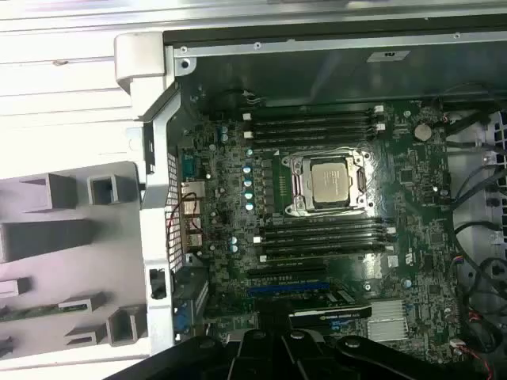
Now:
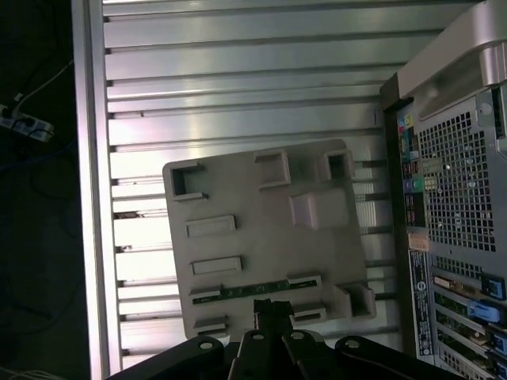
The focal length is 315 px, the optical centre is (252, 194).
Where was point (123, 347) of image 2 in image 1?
out of view
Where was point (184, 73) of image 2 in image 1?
out of view
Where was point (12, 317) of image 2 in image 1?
out of view
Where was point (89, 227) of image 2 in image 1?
out of view
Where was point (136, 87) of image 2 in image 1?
out of view
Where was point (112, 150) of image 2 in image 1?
out of view
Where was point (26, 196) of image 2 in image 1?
out of view
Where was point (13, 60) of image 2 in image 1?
out of view
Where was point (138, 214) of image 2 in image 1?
out of view
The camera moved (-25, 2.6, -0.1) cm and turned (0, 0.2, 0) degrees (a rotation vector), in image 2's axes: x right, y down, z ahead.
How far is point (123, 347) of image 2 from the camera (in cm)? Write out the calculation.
In image 1: out of view, so can't triangulate
Estimated depth ≈ 36.2 cm
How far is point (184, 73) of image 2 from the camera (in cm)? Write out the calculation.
In image 1: out of view, so can't triangulate
Estimated depth ≈ 37.5 cm
